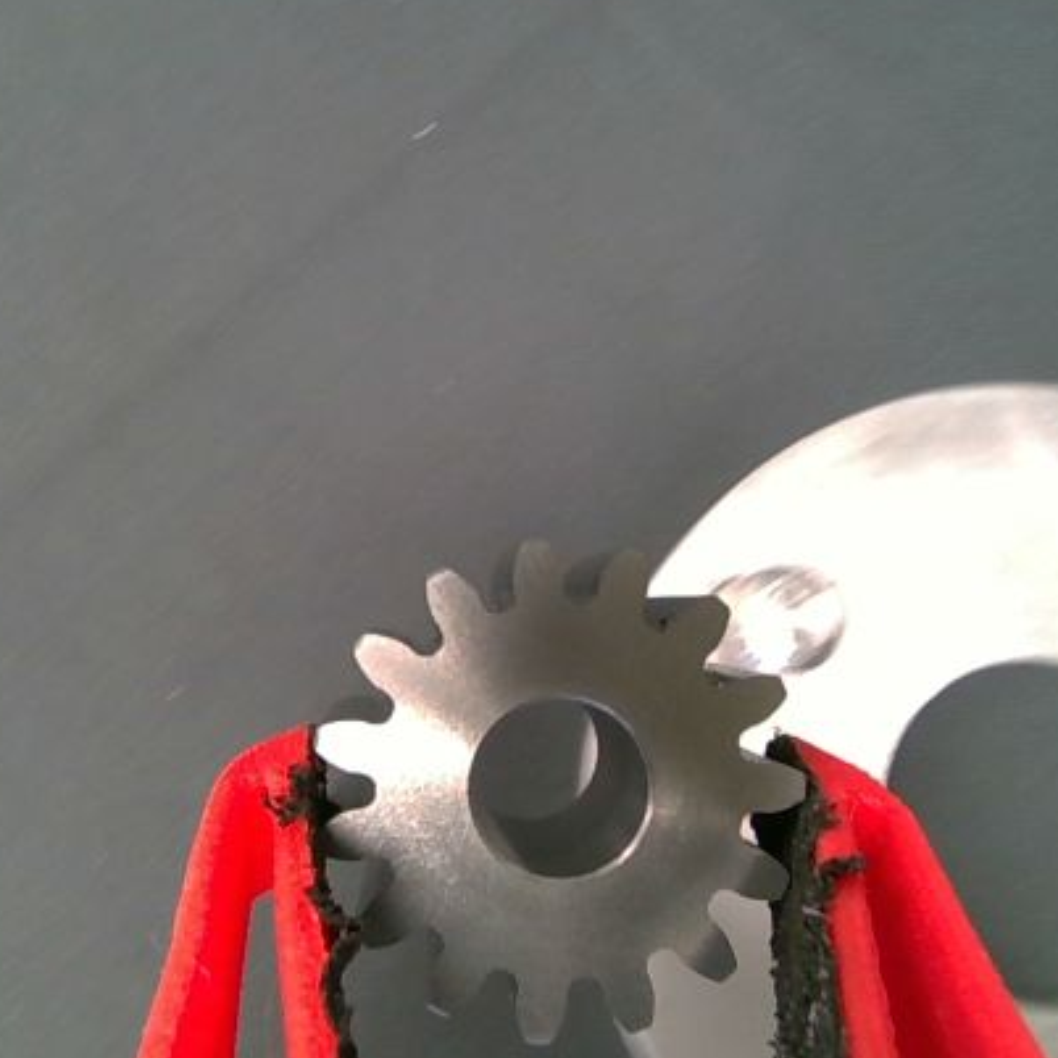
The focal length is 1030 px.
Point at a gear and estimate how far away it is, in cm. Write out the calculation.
Position in the image: (472, 880)
Edge pixels: (429, 605), (703, 975)
Size in pixels = √((703 - 429)² + (975 - 605)²) = 460 px
Physical size ≈ 3.9 cm
Depth = focal length × physical size / size in pixels = 1030 × 3.9 / 460 = 8.7 cm
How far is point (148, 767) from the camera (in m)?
0.165
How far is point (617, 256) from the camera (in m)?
0.176
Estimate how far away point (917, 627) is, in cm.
15.7
